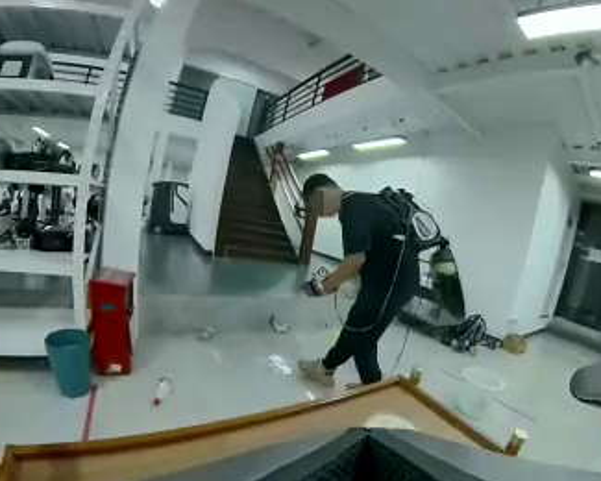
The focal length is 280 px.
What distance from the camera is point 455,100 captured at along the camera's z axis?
2.922m

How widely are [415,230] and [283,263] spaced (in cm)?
316.9

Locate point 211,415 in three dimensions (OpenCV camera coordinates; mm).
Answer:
(-461, 811, 1190)

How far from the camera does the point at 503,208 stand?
9.562 feet

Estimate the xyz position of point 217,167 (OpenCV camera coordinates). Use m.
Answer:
(-1.166, -1.028, 4.011)

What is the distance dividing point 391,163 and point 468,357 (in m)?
3.549

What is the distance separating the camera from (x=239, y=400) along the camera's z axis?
1338 mm

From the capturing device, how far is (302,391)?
59.22 inches

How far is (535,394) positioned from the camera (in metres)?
1.562

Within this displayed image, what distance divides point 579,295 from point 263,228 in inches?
233.03

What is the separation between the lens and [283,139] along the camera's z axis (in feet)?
19.869

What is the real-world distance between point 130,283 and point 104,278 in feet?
0.548

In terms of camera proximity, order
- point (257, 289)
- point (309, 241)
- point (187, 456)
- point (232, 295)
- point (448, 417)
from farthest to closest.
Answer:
point (309, 241) > point (257, 289) > point (232, 295) > point (448, 417) > point (187, 456)

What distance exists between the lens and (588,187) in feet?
10.996

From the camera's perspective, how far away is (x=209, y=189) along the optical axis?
13.682ft

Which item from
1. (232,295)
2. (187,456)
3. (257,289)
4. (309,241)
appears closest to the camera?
(187,456)

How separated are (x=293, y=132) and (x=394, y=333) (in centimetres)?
440.6

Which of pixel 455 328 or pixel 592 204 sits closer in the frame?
pixel 455 328

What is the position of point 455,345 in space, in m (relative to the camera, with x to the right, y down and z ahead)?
(1.570, 1.044, 2.427)

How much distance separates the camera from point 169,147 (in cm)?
677.5

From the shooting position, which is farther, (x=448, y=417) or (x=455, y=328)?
(x=455, y=328)

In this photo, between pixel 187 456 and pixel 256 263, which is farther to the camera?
pixel 256 263

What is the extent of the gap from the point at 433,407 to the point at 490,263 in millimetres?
3289
